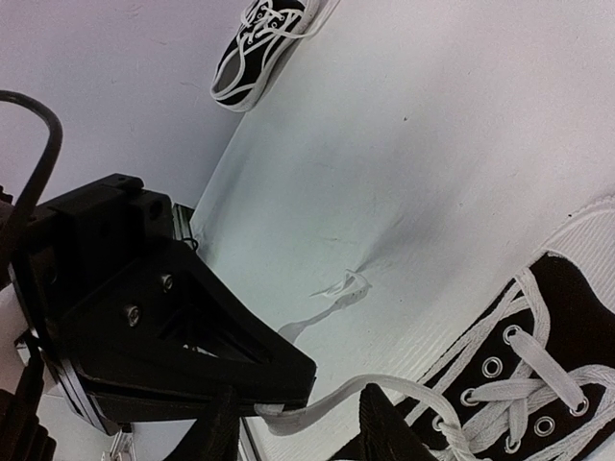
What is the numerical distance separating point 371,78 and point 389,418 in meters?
0.307

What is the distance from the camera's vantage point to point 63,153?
474 millimetres

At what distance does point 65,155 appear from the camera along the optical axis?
47.8 cm

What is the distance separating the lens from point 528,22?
0.562 feet

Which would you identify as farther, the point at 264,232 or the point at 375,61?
the point at 264,232

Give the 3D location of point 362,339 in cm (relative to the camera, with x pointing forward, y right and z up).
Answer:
(23.2, 4.5, -8.0)

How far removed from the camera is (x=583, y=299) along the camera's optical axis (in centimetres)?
9.7

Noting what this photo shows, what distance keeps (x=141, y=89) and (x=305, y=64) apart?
10.75 inches

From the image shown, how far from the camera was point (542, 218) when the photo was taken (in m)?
0.152

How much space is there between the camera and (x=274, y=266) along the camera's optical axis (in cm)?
34.7

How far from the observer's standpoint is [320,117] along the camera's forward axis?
1.157 feet

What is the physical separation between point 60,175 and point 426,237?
23.88 inches

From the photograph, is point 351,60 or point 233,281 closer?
point 351,60

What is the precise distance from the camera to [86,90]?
0.433 m

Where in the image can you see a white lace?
(322,406)

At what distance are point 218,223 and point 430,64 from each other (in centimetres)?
37.3

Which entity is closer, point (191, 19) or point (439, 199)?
point (439, 199)

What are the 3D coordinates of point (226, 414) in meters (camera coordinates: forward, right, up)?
(0.079, -0.020, -0.050)
